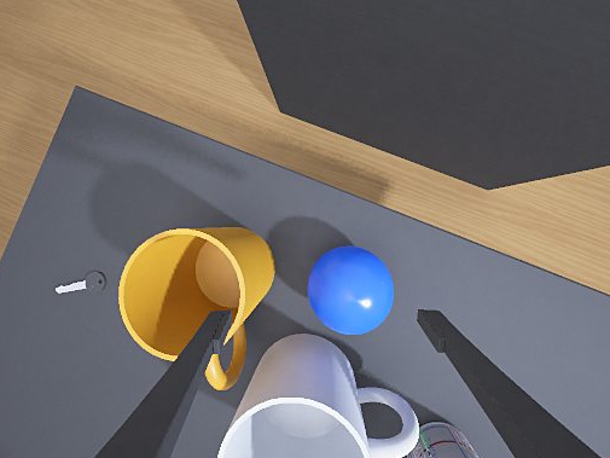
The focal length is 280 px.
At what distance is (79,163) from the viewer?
0.899ft

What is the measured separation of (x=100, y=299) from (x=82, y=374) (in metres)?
0.072

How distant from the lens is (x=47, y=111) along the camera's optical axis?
41.21 inches

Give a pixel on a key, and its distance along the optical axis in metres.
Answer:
(88, 284), 0.273 metres

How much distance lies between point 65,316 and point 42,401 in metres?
0.083

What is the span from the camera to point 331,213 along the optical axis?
0.259 m

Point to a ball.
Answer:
(350, 290)

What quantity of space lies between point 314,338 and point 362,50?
0.485 metres

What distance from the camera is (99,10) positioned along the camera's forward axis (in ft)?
3.360

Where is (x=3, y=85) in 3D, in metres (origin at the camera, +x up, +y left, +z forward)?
(0.570, 1.184, 1.056)

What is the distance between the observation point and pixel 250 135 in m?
0.998

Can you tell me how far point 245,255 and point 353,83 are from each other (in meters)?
0.563

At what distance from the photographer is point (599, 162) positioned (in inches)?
21.45

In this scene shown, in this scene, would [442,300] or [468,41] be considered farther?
[468,41]

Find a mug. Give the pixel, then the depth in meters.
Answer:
(195, 288), 0.256 meters

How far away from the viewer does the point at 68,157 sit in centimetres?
27.5

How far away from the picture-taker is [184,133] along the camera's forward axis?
0.266 m

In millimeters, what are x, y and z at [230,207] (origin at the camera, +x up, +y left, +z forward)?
(22, 71, 265)
